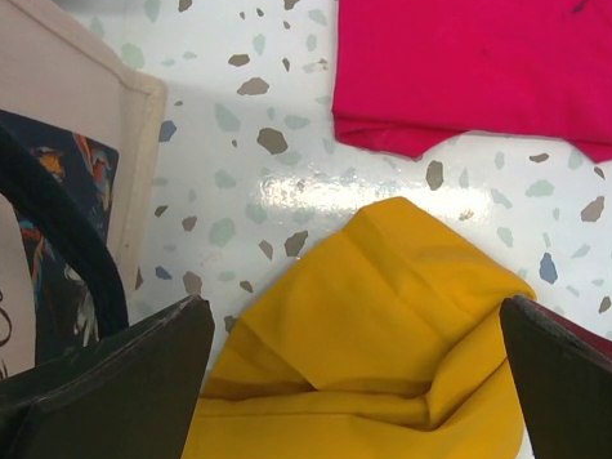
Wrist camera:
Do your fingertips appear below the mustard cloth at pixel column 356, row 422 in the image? No
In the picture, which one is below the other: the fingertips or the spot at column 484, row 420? The spot at column 484, row 420
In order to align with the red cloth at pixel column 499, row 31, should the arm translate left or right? Right
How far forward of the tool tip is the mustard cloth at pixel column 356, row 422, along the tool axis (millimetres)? 28 mm
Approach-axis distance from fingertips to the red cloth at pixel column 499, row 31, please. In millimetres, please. 242 mm
